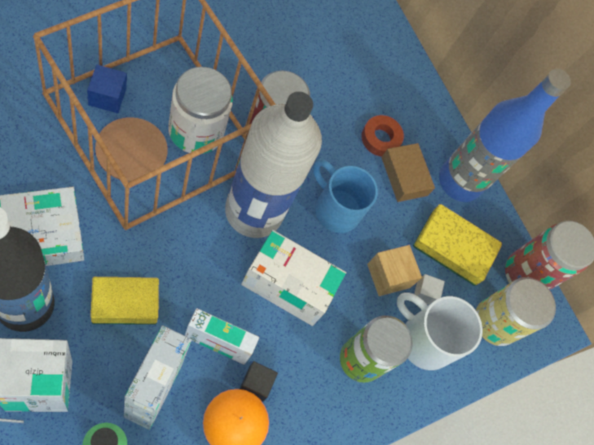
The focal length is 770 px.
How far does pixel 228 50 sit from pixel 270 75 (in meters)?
0.163

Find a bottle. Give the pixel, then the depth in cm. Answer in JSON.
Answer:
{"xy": [11, 272], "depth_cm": 81.9}

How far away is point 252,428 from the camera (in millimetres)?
948

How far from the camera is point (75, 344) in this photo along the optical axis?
1.012 metres

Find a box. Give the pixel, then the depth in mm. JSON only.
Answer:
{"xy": [407, 172], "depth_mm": 1182}

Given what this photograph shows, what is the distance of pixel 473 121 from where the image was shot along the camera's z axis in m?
1.358

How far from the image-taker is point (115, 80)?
1.119 metres

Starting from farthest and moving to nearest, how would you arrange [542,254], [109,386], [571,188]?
[571,188], [542,254], [109,386]

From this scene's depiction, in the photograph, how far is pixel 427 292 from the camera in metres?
1.116

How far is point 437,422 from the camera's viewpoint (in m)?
1.780

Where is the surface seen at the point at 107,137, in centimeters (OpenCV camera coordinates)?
(-27.7, -12.5, 112.8)

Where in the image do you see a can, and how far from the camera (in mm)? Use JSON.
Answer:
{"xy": [376, 349], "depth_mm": 970}

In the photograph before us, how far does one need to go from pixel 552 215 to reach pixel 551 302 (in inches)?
9.18

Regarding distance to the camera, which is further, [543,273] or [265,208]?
[543,273]

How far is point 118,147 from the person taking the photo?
3.693ft

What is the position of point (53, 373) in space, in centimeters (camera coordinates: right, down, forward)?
(-27.9, 17.2, 87.8)

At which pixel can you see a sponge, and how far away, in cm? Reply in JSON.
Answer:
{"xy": [458, 245], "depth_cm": 115.5}

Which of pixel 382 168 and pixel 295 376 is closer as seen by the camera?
pixel 295 376

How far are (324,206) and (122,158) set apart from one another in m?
0.302

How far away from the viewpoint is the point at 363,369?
1.015 meters

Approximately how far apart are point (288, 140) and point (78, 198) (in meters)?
0.366
